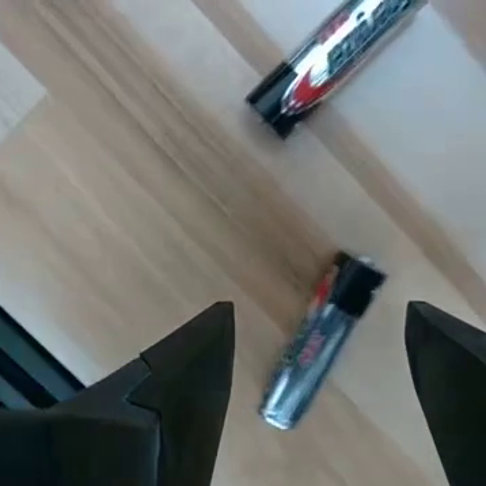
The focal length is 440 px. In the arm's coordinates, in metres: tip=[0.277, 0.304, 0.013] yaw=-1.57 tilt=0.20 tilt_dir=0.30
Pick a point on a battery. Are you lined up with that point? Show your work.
Battery: at (321, 344)
Where the gripper would land: (318, 312)
Gap right in the picture ~ 0.001 m
Gap up in the picture ~ -0.009 m
Picture right, in the arm's axes = (cos(yaw), sin(yaw)) = (cos(-1.57), sin(-1.57)) = (0.001, -1.000)
Picture up, in the arm's axes = (-sin(yaw), cos(yaw)) = (1.000, 0.001)
Move = gap right * picture right + gap up * picture up = 0.001 * (0.001, -1.000) + (-0.009) * (1.000, 0.001) = (-0.009, -0.001) m
Goal = tip + move = (0.277, 0.304) + (-0.009, -0.001) = (0.268, 0.303) m
Distance to move = sqrt((-0.009)**2 + (-0.001)**2) = 0.009 m
Lined up (within 0.02 m)? 0.009 < 0.02, so yes
